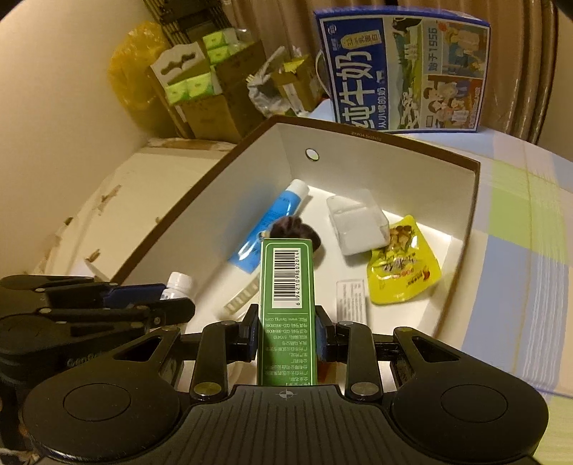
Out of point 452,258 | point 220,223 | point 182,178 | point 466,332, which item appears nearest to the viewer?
point 466,332

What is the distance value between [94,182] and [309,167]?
141.5 centimetres

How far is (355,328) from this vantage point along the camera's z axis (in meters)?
0.092

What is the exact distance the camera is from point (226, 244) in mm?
322

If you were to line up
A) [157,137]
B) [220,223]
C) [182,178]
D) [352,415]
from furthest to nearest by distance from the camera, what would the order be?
[157,137], [182,178], [220,223], [352,415]

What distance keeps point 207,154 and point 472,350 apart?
1108 mm

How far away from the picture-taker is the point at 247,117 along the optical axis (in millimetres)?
1037

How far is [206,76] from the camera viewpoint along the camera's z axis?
80.1cm

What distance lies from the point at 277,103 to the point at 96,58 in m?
1.045

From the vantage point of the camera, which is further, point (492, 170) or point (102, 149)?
point (102, 149)

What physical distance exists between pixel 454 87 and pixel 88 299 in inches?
21.02

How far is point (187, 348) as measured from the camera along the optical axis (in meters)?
0.087

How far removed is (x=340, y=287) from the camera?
0.791 feet

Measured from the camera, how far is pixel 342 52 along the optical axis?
30.1 centimetres

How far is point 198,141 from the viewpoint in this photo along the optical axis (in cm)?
113.1

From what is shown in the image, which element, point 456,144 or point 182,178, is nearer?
point 456,144

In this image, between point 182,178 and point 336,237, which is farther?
point 182,178

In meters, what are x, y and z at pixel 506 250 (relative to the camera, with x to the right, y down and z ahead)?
(0.274, 0.004, 0.249)

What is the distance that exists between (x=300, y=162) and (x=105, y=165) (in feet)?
4.553

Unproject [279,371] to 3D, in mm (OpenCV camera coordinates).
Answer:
(-3, 55, 109)

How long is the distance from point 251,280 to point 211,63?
1.267 m

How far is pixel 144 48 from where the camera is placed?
88.8cm

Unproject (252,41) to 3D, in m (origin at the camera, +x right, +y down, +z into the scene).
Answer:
(-0.159, -0.950, 0.963)
